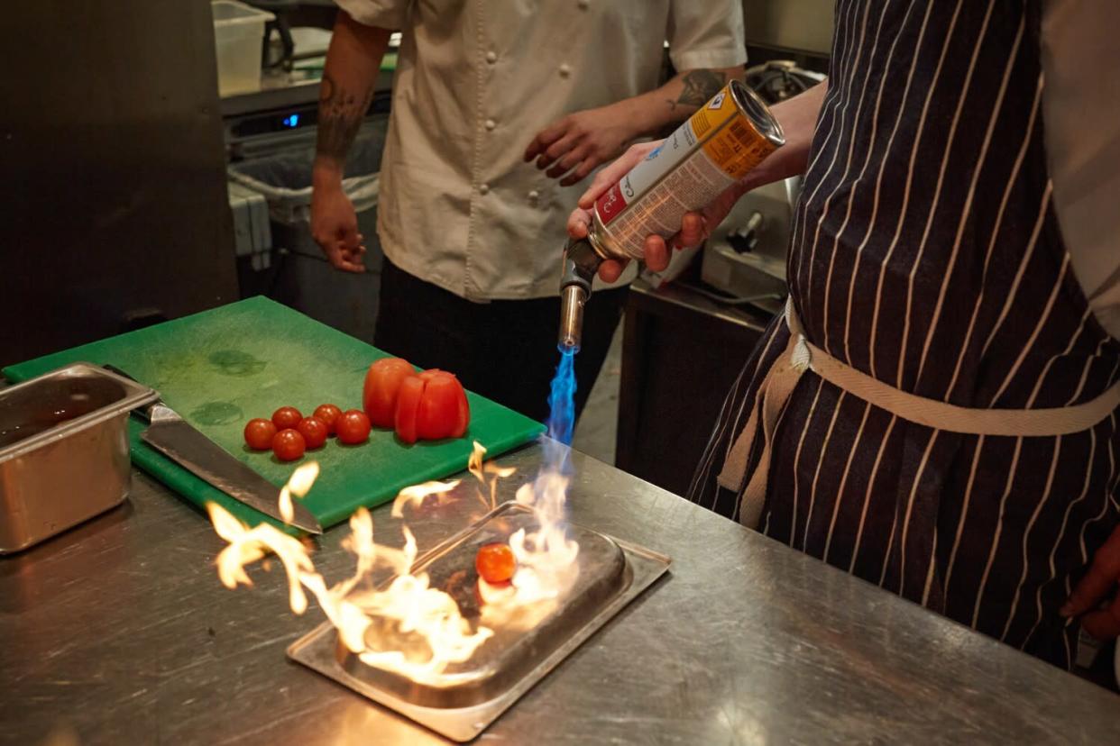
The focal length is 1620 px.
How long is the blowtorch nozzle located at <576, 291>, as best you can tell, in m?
0.112 m
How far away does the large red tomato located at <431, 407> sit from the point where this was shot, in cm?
164.1 cm
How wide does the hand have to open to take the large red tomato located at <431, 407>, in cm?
7.7 cm
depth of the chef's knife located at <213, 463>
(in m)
1.550 m
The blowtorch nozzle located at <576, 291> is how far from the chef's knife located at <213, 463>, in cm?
38.6 cm
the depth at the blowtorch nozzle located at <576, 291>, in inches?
62.5 in
